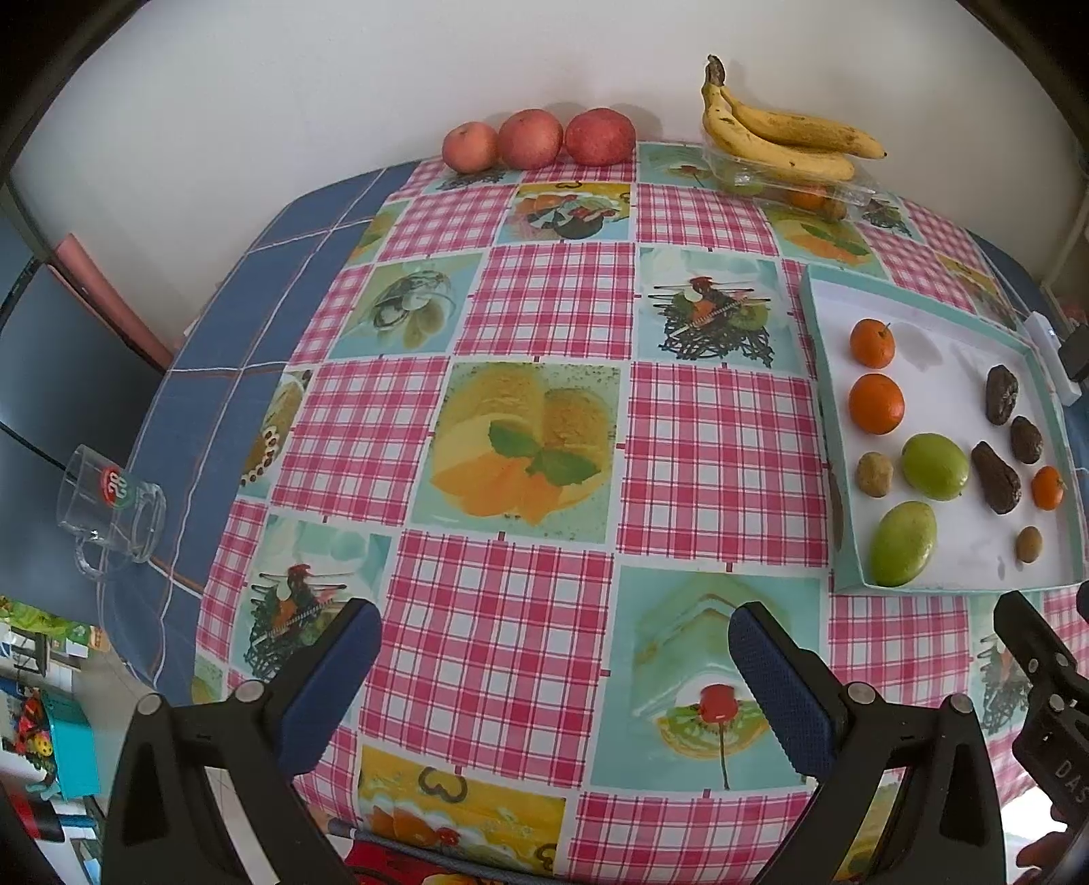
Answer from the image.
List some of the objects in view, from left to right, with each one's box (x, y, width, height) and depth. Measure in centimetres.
1. red apple: [442, 122, 57, 52], 36.3 cm
2. red apple: [498, 109, 65, 61], 34.2 cm
3. red apple: [565, 108, 71, 58], 32.8 cm
4. clear plastic container: [702, 131, 181, 89], 27.4 cm
5. orange fruit: [785, 190, 41, 22], 29.2 cm
6. orange fruit: [848, 373, 57, 62], 18.9 cm
7. orange fruit: [850, 319, 46, 50], 20.8 cm
8. small brown fruit: [856, 451, 38, 47], 18.5 cm

